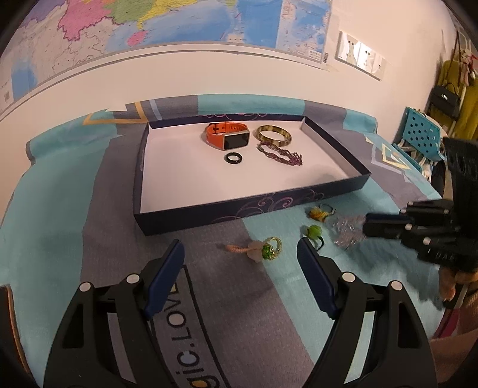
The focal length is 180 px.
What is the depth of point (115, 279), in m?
0.12
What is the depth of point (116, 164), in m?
0.21
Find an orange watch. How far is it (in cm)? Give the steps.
Location: (226, 135)
Edge pixels: (206, 137), (249, 134)
Size in pixels = √((249 - 206)² + (137 - 134)²) = 43 px
Physical size ≈ 6.2 cm
Distance from the camera = focal length · physical size / size in pixels = 180 · 6.2 / 43 = 26.0 cm
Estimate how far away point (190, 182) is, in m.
0.20
